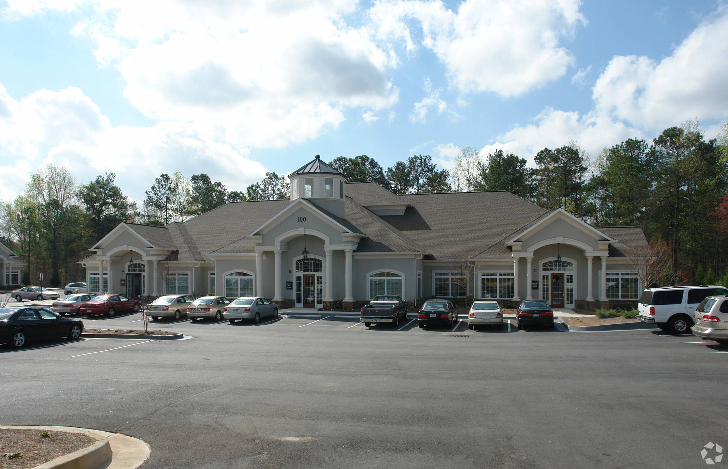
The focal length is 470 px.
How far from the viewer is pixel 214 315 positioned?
26719 millimetres

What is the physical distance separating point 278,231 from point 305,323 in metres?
8.48

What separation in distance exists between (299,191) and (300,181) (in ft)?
2.45

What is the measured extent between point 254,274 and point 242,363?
1995cm

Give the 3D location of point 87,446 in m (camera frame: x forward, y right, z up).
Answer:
(6.54, -3.84, -2.94)

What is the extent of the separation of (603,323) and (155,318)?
80.5 ft

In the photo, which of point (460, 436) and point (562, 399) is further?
point (562, 399)

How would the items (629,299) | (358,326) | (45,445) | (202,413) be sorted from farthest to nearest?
(629,299) → (358,326) → (202,413) → (45,445)

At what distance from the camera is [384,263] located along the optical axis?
30.5 m

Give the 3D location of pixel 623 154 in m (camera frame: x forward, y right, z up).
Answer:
(54.84, 30.21, 9.27)

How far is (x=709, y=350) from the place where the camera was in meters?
15.6

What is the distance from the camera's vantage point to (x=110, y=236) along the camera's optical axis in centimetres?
3672

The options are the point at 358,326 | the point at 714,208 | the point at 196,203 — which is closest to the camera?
the point at 358,326

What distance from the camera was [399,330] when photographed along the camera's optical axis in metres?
22.4

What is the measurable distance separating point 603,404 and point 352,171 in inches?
2453

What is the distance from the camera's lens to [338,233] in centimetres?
3059

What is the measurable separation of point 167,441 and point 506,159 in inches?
2250

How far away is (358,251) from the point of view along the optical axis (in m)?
30.7

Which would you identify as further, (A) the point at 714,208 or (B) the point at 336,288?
(A) the point at 714,208

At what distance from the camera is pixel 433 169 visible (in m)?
71.5

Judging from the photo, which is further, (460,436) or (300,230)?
(300,230)

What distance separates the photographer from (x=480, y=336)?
805 inches

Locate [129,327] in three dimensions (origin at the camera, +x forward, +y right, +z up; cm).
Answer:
(2409, -1200, -474)
